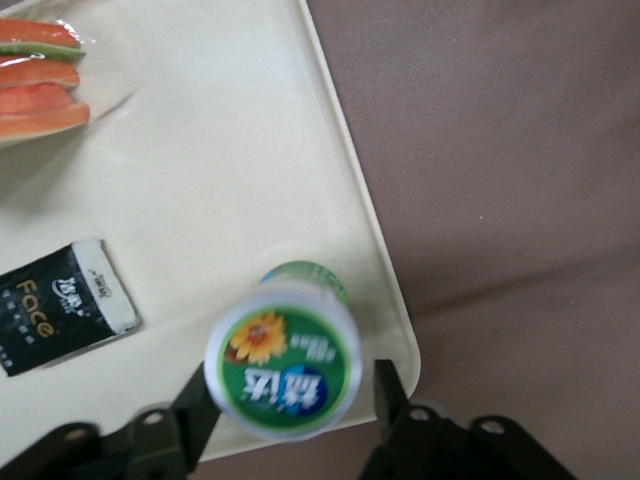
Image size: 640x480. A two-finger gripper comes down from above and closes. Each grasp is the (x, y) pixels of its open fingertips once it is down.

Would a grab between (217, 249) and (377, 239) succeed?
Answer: No

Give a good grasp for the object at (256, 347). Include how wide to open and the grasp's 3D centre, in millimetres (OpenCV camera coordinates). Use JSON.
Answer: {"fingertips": [[212, 298], [382, 374]], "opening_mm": 76, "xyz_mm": [-11, 39, 158]}

